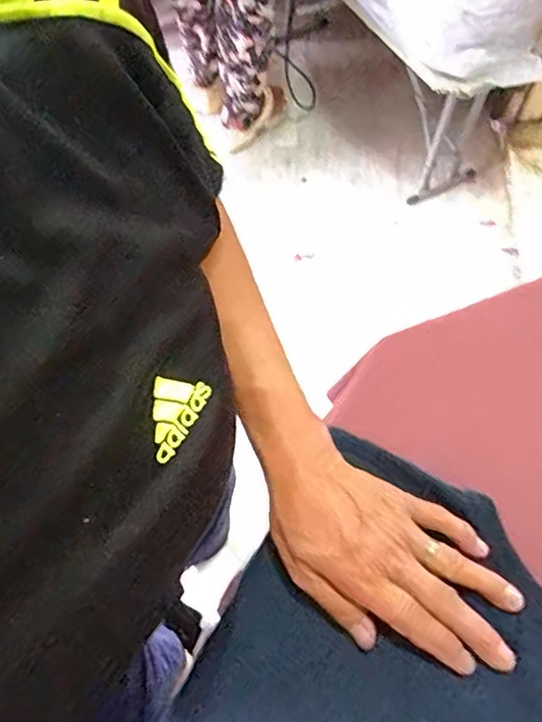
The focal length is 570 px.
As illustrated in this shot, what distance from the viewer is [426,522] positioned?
0.39 meters

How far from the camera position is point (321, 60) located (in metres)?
1.83

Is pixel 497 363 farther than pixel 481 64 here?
No

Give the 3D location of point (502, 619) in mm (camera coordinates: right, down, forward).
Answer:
(145, 160, 376)

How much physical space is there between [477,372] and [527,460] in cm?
10.4

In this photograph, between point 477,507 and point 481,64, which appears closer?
point 477,507

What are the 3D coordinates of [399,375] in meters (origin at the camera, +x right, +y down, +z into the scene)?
(0.151, 0.015, 0.679)

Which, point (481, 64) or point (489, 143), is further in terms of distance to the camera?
point (489, 143)

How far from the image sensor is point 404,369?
26.63 inches

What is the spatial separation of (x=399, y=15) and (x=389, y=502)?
115.4cm

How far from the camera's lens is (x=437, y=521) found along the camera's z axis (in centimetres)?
39.1

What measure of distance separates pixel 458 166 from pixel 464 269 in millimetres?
320

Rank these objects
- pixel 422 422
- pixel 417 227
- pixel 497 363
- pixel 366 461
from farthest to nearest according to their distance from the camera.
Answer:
pixel 417 227, pixel 422 422, pixel 497 363, pixel 366 461

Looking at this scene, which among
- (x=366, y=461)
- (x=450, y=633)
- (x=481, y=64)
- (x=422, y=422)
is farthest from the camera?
(x=481, y=64)

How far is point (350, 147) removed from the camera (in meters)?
1.69

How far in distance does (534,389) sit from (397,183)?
1132mm

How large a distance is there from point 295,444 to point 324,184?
145.5 centimetres

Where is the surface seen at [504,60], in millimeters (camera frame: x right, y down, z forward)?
(525, -677, 1222)

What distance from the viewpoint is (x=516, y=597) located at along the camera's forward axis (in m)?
0.38

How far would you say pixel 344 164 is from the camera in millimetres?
1677

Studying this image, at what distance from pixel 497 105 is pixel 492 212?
0.36 metres

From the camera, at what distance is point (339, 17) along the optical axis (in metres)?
1.71

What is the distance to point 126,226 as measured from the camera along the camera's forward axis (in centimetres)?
18.9
